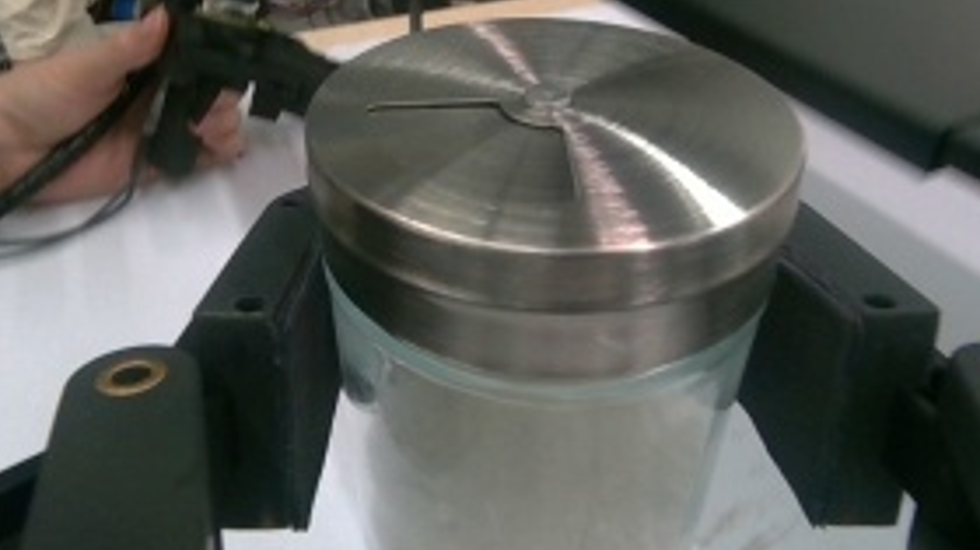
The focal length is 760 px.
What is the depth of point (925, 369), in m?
0.076
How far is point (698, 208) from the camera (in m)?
0.072
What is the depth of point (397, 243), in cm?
7.1
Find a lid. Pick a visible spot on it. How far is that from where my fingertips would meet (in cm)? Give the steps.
Where the fingertips would meet: pixel (520, 251), depth: about 11.2 cm
Lid: pixel (558, 159), depth: about 7.8 cm
Ahead = object depth - fingertip depth = 7.8 - 11.2 = -3.4 cm
Right of the fingertips: about 0.1 cm
Down from the fingertips: about -1.2 cm
Distance = sqrt(ahead^2 + right^2 + down^2) = sqrt((-3.4)^2 + 0.1^2 + (-1.2)^2) = 3.6 cm
